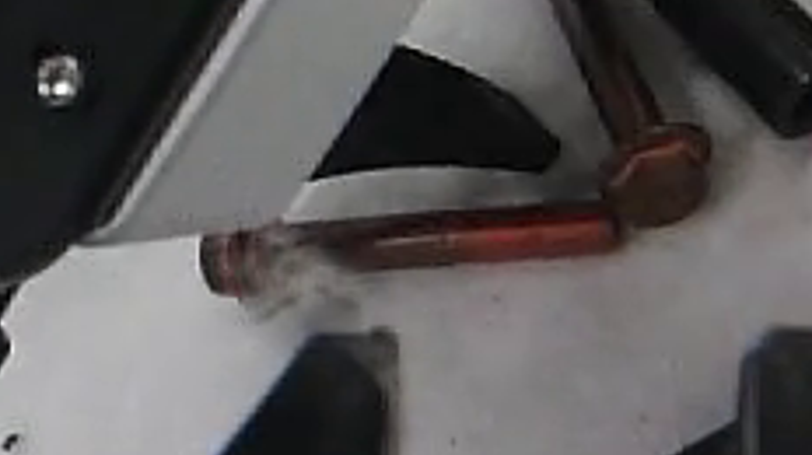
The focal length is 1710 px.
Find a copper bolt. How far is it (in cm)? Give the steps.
Location: (243, 264)
Opposite edges: (204, 269), (618, 218)
Size in the image = √((618 − 204)² + (269 − 218)²) = 417 px
Actual size ≈ 7.5 cm
Distance = focal length × actual size ÷ size in the image = 1710 × 7.5 ÷ 417 = 30.8 cm
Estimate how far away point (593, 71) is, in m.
0.291
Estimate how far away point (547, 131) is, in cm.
29.7
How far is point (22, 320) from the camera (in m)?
0.328
